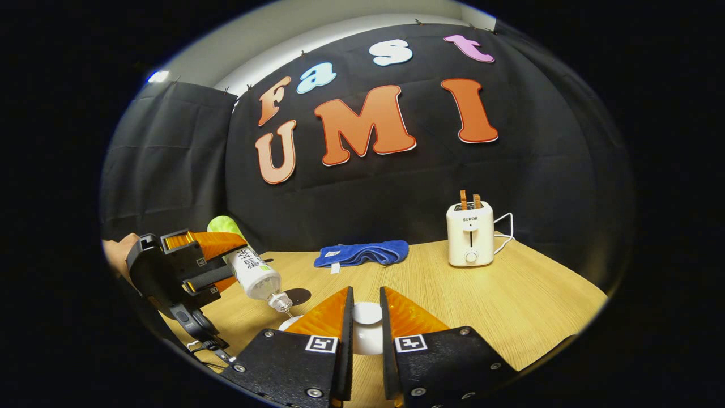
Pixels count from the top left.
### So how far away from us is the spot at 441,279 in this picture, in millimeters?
Approximately 346 millimeters

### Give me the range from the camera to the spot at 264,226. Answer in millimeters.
Approximately 841 millimeters

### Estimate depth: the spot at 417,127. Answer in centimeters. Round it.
Approximately 52 centimeters

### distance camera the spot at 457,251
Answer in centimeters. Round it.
Approximately 37 centimeters

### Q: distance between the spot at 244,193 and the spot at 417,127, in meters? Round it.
Approximately 0.95 meters

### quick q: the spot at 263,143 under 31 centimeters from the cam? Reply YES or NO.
NO

